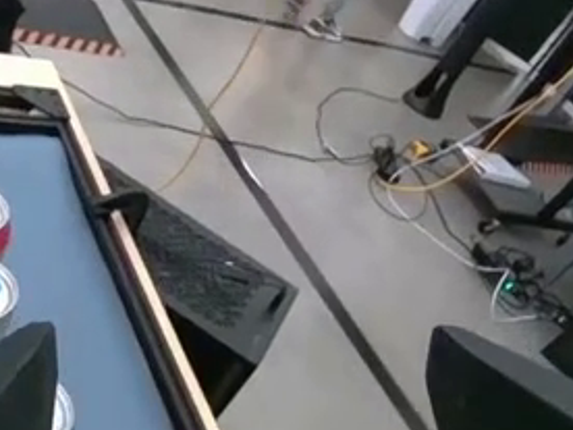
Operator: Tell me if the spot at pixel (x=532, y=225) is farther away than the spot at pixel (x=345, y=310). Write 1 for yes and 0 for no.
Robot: 1
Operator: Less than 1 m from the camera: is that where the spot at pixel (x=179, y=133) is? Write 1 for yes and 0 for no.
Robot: 0
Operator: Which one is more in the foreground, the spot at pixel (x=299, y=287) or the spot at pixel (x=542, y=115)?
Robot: The spot at pixel (x=299, y=287) sits closer.
